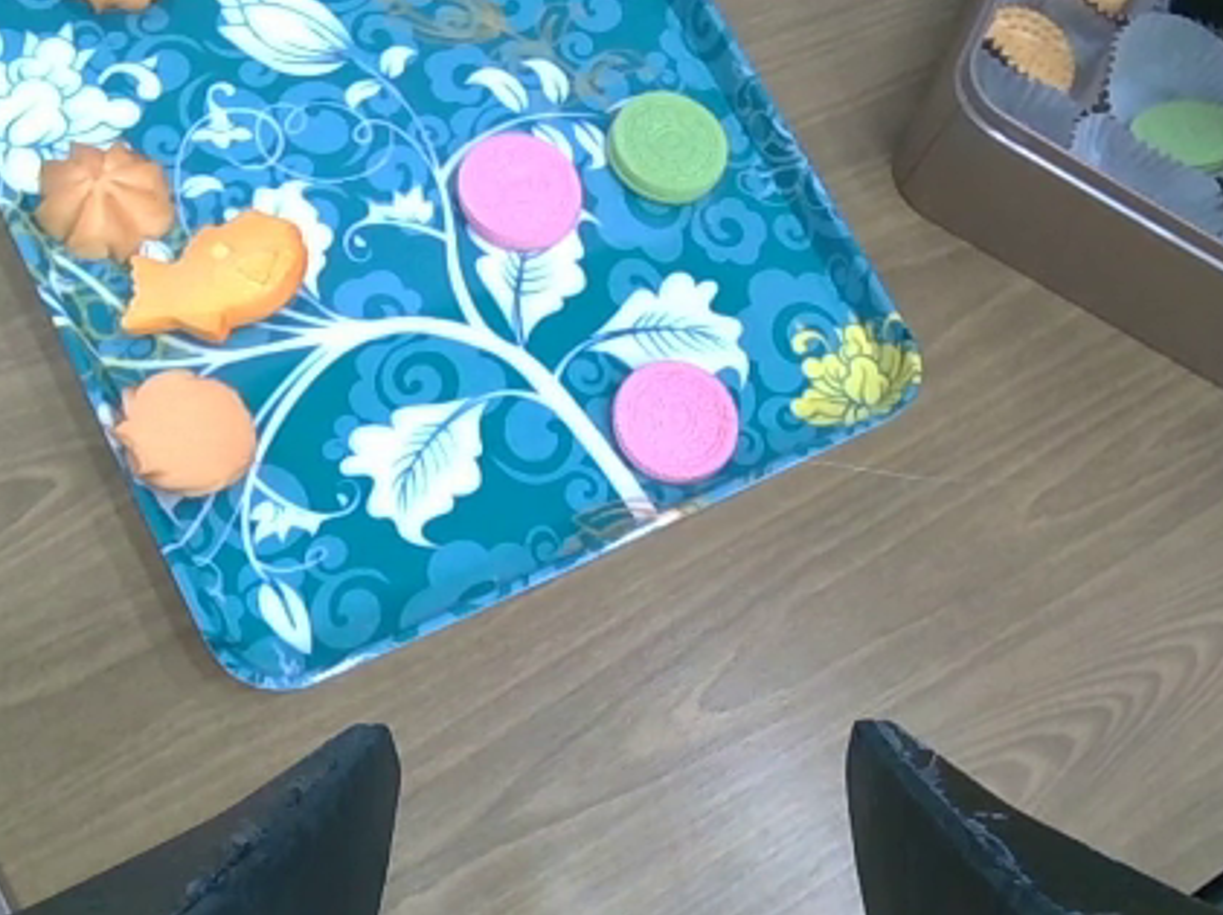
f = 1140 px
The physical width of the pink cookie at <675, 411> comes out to 4.3 centimetres.
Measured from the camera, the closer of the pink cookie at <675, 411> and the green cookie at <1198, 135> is the pink cookie.
